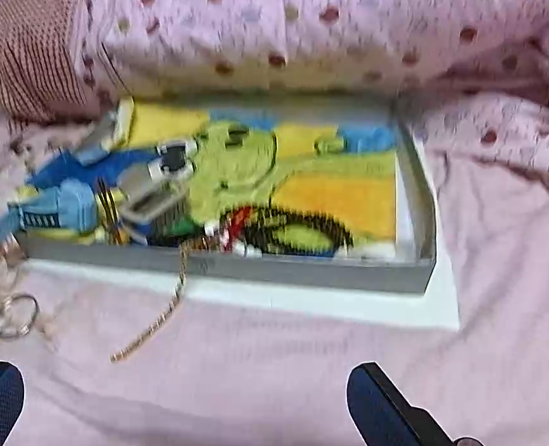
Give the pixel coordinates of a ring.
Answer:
[15,315]

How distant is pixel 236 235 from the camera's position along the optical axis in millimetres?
297

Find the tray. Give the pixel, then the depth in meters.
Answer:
(318,273), 0.257 meters

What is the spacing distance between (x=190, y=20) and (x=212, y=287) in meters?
0.275

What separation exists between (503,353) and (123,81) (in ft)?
1.476

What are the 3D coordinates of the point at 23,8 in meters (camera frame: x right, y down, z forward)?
(-0.319, -0.308, 0.393)

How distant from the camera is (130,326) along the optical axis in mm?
244

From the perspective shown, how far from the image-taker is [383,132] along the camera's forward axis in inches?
16.30

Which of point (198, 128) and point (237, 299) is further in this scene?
point (198, 128)

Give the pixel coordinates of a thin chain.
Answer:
[159, 321]

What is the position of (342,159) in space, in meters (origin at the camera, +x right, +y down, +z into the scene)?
(0.070, -0.064, 0.386)

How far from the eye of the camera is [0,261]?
0.294 metres

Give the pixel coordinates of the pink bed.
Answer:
(539, 320)

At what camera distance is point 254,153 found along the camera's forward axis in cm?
39.9

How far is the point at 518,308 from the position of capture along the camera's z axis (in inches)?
9.24

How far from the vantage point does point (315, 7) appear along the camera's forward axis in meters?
0.330

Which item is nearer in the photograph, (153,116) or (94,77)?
(94,77)

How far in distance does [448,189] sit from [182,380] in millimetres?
292

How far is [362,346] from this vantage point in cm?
23.1

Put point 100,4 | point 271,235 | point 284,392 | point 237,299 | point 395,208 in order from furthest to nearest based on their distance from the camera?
point 100,4, point 395,208, point 271,235, point 237,299, point 284,392

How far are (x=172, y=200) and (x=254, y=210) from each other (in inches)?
2.73
